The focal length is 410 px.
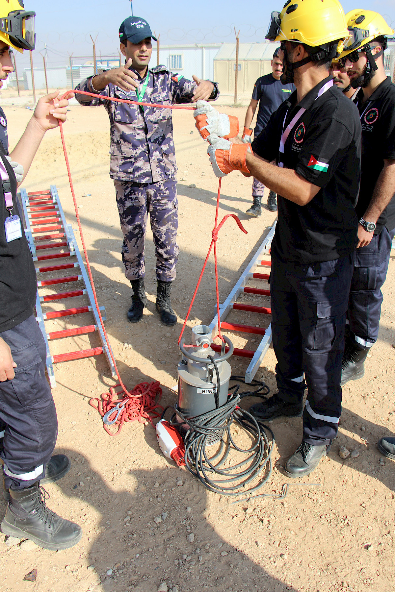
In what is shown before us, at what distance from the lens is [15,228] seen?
1865 mm

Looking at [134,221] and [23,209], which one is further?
[23,209]

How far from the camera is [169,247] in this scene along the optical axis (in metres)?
4.09

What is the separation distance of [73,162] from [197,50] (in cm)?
4128

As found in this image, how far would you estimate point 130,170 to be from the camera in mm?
3746

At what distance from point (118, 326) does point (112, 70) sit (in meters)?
2.32

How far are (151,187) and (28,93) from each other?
41.8m

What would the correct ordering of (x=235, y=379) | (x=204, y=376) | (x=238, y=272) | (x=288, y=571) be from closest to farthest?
1. (x=288, y=571)
2. (x=204, y=376)
3. (x=235, y=379)
4. (x=238, y=272)

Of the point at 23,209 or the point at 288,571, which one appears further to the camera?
the point at 23,209

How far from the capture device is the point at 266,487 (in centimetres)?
262

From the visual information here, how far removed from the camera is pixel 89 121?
52.5 feet

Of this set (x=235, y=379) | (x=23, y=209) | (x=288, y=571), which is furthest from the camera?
(x=23, y=209)

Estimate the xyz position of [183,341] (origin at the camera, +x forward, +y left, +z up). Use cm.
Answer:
(269, 9, -30)

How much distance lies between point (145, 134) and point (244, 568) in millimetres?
3403

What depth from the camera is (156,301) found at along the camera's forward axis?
4461mm

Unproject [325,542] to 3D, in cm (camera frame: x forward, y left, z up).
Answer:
(229, -72, -139)

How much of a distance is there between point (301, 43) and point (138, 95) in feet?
6.25

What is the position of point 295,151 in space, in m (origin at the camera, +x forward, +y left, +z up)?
(2.28, -0.55, 0.81)

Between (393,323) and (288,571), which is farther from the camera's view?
(393,323)

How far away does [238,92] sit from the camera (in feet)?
117

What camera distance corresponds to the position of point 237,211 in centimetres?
729

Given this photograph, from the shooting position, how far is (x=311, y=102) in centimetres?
216

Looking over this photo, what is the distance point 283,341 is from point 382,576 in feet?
4.57
